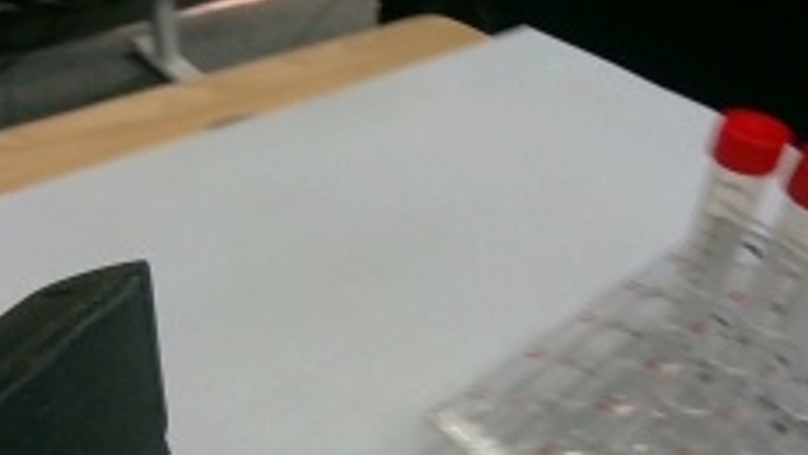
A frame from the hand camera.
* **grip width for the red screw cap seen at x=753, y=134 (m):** 0.02
